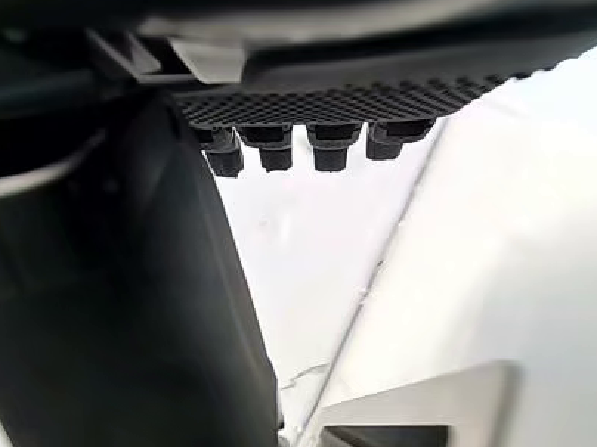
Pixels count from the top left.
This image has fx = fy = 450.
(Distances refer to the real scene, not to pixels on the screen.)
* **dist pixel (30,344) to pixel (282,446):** 5.1 centimetres
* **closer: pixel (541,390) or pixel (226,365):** Pixel (226,365)
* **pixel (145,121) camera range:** 5.6 centimetres
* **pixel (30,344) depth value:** 5.0 centimetres
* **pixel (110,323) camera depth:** 5.1 centimetres
